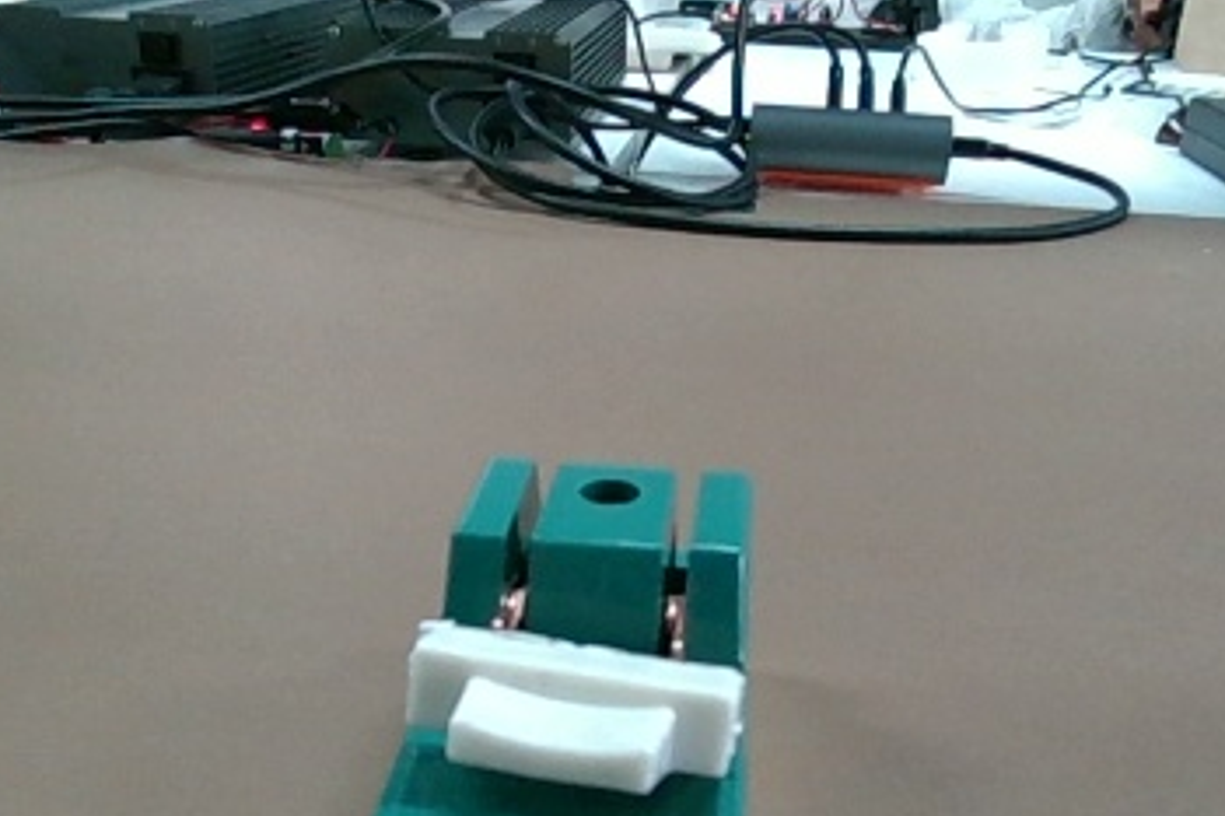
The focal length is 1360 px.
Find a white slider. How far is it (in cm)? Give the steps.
Pixel: (533, 705)
Edges: (409, 685), (737, 741)
Span in pixels = √((737 − 409)² + (741 − 685)²) = 333 px
Actual span ≈ 3.8 cm
Distance from the camera = focal length × actual span ÷ span in pixels = 1360 × 3.8 ÷ 333 = 15.5 cm
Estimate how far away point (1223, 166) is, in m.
0.698
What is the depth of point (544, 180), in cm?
54.4
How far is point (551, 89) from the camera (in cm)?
55.8
